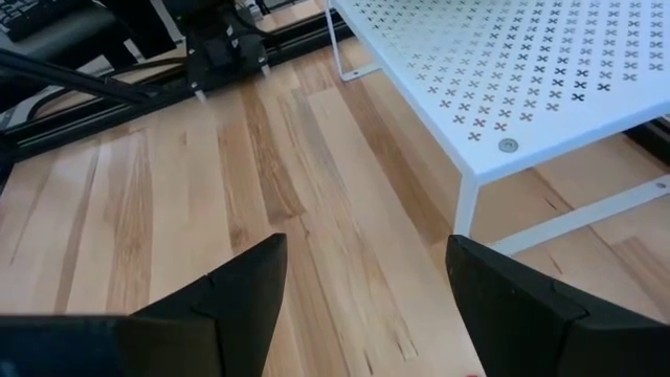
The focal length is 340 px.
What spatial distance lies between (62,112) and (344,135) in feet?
1.537

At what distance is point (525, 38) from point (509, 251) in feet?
0.539

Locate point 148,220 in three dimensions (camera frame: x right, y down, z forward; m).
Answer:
(-0.217, 0.036, 0.387)

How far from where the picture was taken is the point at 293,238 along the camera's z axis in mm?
334

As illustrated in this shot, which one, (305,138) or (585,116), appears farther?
(305,138)

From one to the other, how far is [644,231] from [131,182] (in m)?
0.539

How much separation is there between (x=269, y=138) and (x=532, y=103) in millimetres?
307

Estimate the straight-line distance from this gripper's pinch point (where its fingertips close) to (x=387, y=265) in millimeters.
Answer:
197

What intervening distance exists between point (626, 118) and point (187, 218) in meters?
0.383

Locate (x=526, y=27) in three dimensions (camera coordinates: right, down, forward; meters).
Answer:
(0.134, -0.114, 0.237)

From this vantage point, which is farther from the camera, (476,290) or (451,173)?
(451,173)

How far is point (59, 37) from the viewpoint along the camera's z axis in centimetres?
61.3

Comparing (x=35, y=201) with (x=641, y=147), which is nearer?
(x=641, y=147)

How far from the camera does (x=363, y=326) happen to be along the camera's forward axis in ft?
0.888

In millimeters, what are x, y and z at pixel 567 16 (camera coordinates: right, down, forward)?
(162, -121, 234)

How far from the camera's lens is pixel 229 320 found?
63mm

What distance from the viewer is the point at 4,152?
499 mm

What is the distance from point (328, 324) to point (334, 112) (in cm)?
26.0

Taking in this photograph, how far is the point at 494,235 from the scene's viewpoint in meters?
0.294

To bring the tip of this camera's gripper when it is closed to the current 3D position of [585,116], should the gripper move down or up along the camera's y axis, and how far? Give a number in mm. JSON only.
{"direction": "up", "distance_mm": 57}

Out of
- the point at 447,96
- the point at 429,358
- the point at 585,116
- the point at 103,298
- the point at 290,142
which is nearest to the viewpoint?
the point at 585,116

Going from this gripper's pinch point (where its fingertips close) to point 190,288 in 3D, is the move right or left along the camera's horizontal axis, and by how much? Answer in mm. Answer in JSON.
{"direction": "left", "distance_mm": 40}

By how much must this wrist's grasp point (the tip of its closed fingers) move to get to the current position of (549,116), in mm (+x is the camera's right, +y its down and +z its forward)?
(107, -58, 76)

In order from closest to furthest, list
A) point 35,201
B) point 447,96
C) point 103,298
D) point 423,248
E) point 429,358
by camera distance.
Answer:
point 447,96 < point 429,358 < point 423,248 < point 103,298 < point 35,201

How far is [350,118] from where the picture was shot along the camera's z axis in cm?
42.0

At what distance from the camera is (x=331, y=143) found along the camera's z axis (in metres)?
0.401

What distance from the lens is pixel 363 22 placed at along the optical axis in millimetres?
284
